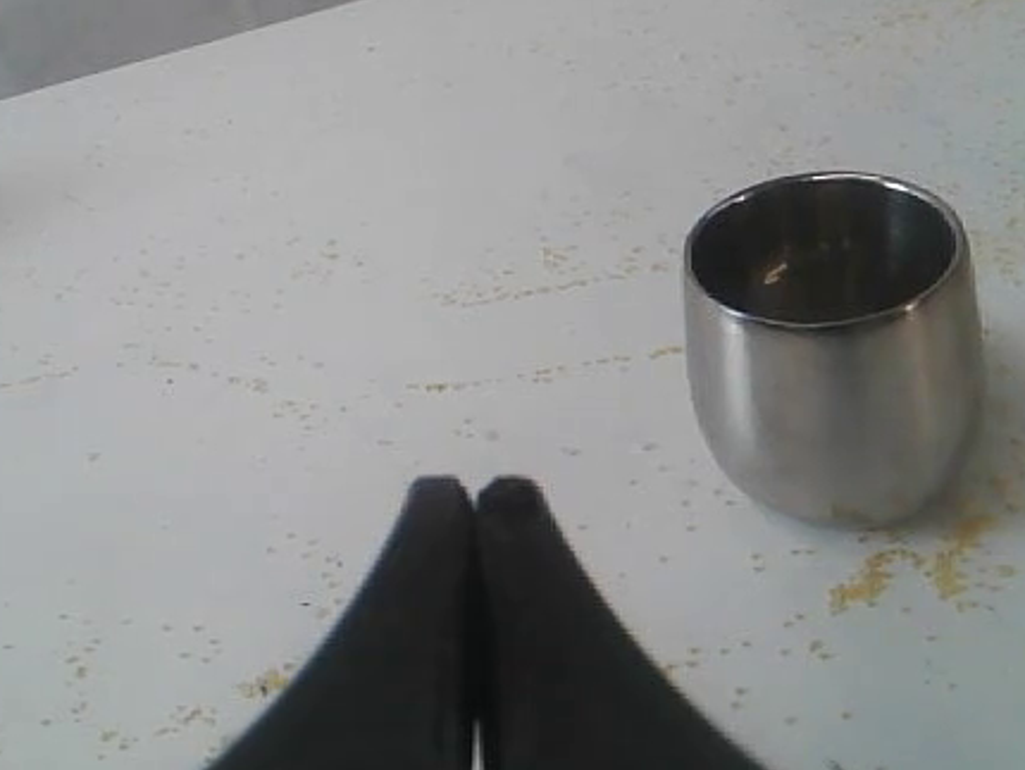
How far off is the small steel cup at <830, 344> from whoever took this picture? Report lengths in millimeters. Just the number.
272

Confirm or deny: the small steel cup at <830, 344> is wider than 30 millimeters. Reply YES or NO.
YES

